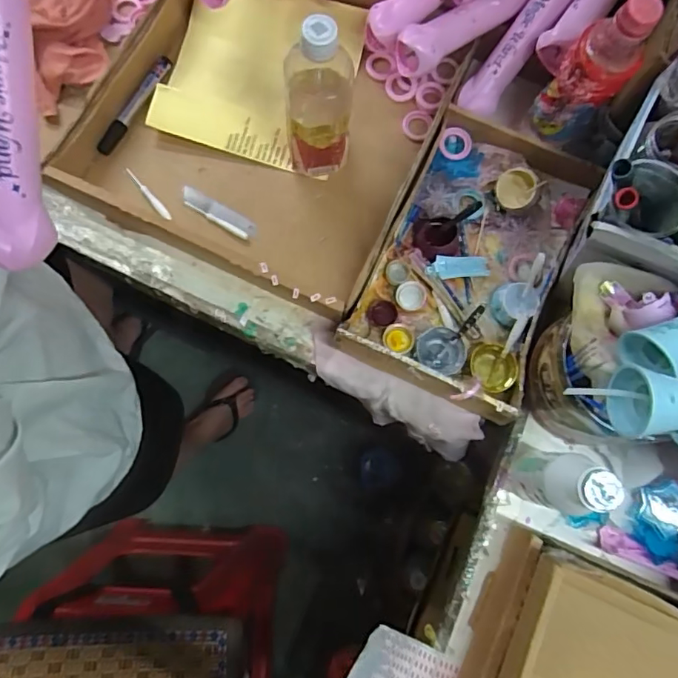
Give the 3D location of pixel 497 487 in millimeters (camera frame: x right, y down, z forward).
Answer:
(160, 150, 531)

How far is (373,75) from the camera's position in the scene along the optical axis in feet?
2.077

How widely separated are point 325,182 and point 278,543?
2.729 feet

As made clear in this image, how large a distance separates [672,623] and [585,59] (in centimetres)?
49.6

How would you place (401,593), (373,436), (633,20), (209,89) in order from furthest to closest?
(373,436) > (401,593) > (209,89) > (633,20)

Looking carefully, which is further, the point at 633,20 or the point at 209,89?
the point at 209,89

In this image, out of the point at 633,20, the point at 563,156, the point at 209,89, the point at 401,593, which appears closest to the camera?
the point at 633,20

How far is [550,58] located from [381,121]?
192 millimetres

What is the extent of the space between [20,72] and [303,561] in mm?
1063

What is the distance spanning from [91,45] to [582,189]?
0.585 meters

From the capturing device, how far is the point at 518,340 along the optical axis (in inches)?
21.36

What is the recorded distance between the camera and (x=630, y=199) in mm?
364

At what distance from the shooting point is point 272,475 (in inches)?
48.07

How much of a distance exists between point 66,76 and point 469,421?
1.911 feet

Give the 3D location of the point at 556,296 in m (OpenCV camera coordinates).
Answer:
(0.220, -0.044, 0.531)

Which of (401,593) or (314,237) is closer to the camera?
(314,237)

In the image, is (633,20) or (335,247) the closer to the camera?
(633,20)

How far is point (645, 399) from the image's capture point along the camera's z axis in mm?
350

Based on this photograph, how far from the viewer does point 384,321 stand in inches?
21.96

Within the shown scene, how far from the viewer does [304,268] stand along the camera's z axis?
0.570m

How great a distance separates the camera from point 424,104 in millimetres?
617

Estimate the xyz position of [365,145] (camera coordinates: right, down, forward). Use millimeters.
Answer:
(32, -231, 630)

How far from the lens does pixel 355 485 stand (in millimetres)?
1179
